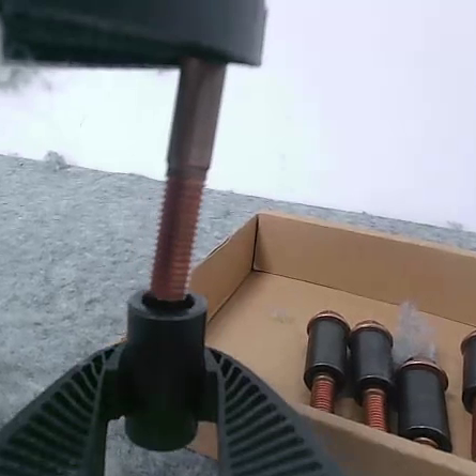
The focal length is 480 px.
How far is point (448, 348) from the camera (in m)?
0.243
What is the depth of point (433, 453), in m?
0.136
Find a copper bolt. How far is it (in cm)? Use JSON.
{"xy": [200, 82], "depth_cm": 9.0}
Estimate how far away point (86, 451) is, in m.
0.085
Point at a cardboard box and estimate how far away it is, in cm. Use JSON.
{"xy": [286, 267], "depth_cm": 29.7}
